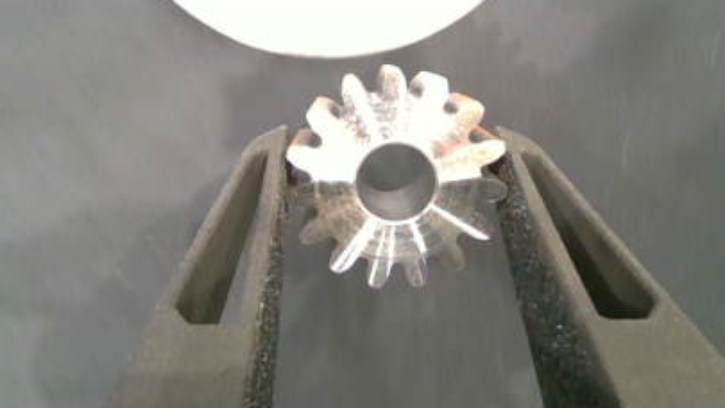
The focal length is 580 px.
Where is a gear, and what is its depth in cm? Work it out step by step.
Location: (417, 142)
Edge pixels: (392, 65), (400, 263)
Size in pixels = √((400 − 392)² + (263 − 65)²) = 198 px
Physical size ≈ 3.8 cm
Depth = focal length × physical size / size in pixels = 580 × 3.8 / 198 = 11.1 cm
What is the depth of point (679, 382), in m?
0.067
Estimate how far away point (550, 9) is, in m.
0.169
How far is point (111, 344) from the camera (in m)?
0.193
